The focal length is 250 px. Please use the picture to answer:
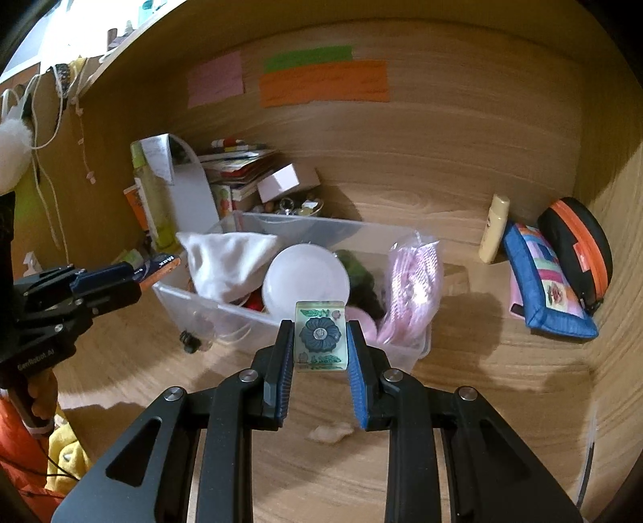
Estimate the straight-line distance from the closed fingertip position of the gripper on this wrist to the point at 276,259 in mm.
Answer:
76

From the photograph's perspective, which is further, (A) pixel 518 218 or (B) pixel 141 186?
(B) pixel 141 186

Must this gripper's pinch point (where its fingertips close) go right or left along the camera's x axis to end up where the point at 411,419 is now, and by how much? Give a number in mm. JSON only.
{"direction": "right", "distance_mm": 25}

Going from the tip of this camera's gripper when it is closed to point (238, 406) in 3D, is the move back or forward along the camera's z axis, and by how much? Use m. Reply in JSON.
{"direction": "back", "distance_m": 0.067}

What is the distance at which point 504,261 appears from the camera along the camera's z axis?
30.8 centimetres

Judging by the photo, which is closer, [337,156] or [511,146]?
[511,146]

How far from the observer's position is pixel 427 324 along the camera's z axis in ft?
0.46

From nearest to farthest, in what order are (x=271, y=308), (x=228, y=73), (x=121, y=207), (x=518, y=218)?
(x=271, y=308) → (x=518, y=218) → (x=228, y=73) → (x=121, y=207)

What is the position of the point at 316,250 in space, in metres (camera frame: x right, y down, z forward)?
(-0.001, -0.013, 0.194)

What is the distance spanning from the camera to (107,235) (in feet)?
1.15

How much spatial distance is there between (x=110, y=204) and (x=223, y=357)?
15.11 inches

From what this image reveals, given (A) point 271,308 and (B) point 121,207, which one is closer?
(A) point 271,308

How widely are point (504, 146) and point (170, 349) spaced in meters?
0.50

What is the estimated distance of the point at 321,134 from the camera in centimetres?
34.5

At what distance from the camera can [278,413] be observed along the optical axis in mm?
65

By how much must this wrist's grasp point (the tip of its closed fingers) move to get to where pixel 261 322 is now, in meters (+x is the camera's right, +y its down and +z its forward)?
(-0.042, 0.003, 0.047)

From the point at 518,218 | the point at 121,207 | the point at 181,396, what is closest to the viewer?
the point at 181,396

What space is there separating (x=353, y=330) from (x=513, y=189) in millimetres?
348

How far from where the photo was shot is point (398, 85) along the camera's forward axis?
259 millimetres

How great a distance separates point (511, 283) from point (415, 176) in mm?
206

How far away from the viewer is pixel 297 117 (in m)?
0.34

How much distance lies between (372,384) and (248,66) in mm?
457

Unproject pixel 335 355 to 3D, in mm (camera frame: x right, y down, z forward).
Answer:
(8, 40, 109)

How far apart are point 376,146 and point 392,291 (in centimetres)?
26.0

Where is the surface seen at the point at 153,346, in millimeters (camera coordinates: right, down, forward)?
(-196, 95, 240)

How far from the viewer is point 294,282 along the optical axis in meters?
0.18

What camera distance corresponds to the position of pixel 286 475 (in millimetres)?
137
